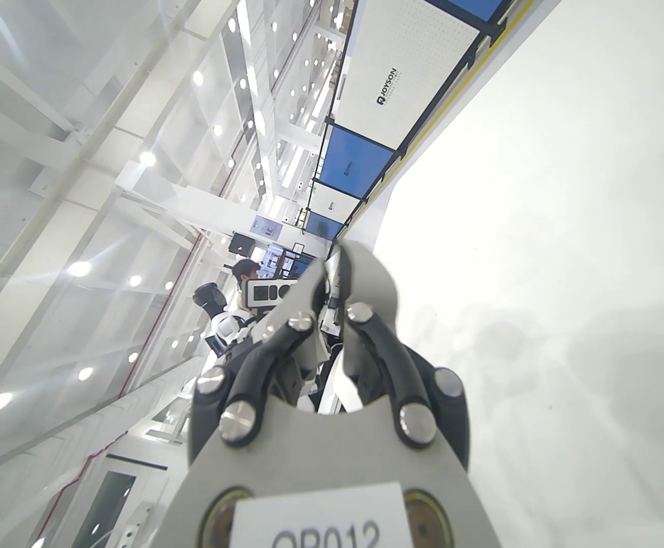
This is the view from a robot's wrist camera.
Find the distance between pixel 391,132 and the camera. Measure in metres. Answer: The distance between the lens and pixel 391,132 is 2.77 meters.
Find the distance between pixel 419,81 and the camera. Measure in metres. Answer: The distance between the lens and pixel 419,81 is 2.18 meters.
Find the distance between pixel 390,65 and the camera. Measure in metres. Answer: The distance between the lens and pixel 390,65 is 2.13 meters.
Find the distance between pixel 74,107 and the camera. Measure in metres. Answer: The distance between the lens and pixel 74,107 is 3.18 meters.
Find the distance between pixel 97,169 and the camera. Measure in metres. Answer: The distance between the lens and pixel 97,169 is 3.48 meters.
